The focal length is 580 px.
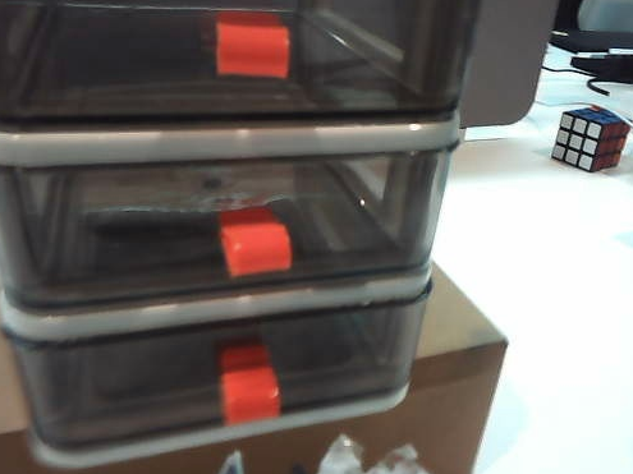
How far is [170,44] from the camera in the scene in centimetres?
14.6

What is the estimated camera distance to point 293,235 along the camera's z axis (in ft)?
0.609

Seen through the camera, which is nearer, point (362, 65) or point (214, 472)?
point (362, 65)

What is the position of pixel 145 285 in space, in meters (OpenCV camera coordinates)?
(-0.051, 0.014, 0.173)

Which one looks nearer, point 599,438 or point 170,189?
point 170,189

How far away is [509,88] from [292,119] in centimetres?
64.5

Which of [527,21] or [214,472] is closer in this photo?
[214,472]

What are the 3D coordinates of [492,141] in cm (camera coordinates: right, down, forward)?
(25.7, -14.0, 84.8)

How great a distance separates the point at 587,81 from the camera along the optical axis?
49.47 inches

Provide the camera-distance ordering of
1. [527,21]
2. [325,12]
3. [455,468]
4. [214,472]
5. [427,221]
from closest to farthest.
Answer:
[325,12] < [427,221] < [214,472] < [455,468] < [527,21]

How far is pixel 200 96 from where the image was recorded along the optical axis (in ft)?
0.501

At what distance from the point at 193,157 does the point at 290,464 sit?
0.151 metres

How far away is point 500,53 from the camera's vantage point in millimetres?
709

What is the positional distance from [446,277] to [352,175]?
0.148 meters

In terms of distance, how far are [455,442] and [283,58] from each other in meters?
0.212

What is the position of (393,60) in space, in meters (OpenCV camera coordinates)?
(0.022, -0.050, 0.167)

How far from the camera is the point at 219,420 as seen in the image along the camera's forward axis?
0.200 metres

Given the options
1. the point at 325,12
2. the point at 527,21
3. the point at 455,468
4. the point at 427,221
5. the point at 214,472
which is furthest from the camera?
the point at 527,21

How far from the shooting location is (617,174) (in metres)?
0.757

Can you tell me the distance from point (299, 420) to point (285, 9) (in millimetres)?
138

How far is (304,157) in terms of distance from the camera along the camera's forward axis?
0.168 meters

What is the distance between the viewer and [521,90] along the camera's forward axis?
0.744 meters

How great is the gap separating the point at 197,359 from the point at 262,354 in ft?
0.071
